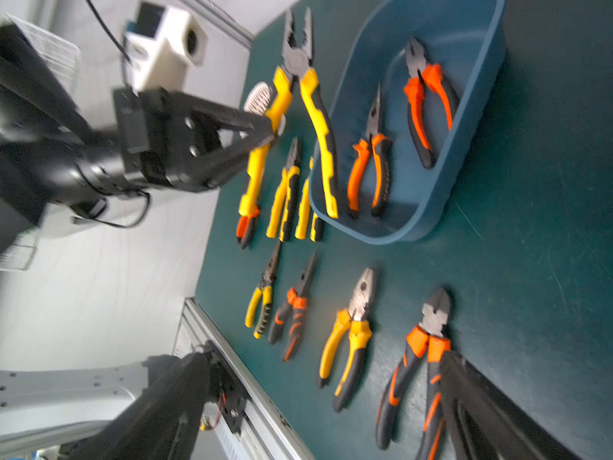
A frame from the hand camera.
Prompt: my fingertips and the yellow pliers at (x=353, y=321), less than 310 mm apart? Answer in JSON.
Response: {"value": true}

